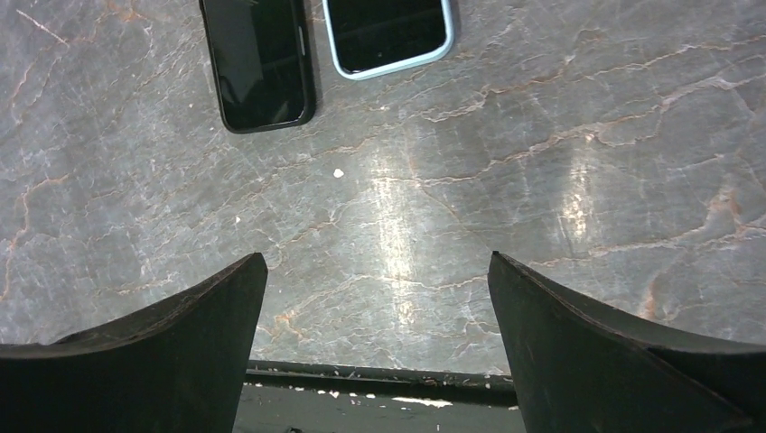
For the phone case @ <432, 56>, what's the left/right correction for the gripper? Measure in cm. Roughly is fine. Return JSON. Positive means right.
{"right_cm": 3}

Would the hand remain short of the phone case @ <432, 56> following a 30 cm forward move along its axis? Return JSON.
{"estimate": false}

